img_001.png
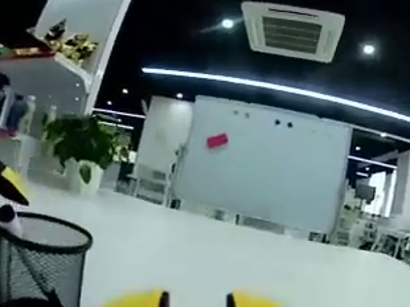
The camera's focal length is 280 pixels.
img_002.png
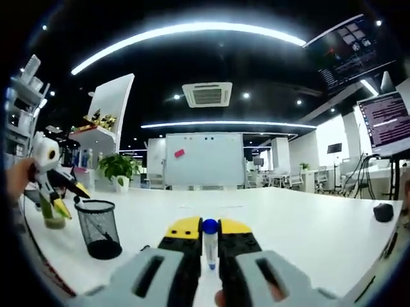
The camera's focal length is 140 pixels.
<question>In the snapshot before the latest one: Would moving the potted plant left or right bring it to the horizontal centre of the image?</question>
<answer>right</answer>
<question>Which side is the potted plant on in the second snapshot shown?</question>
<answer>left</answer>
